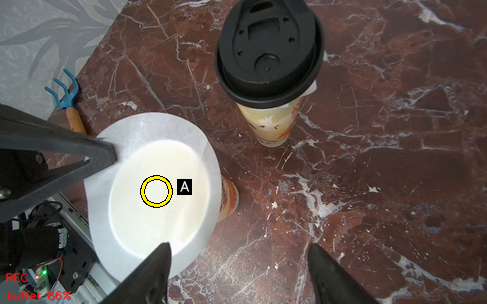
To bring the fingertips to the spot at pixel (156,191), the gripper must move 6.7 centimeters left, 0.0 centimeters up and 4.7 centimeters forward.
